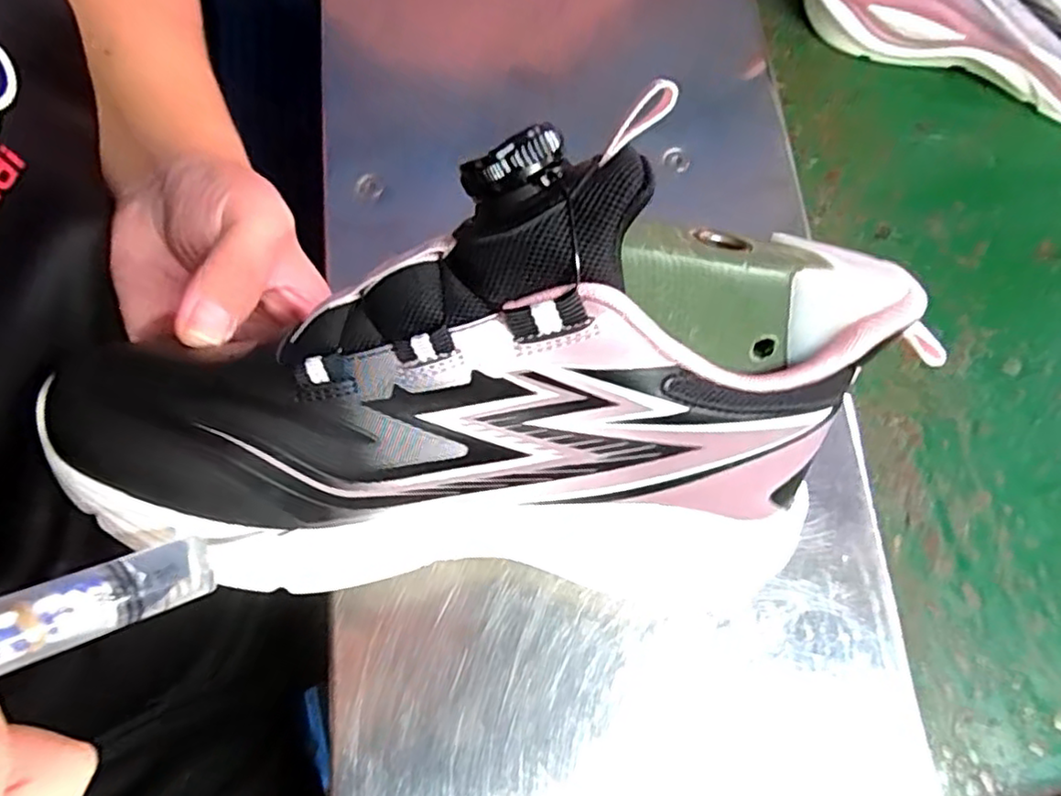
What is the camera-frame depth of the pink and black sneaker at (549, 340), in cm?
21.3
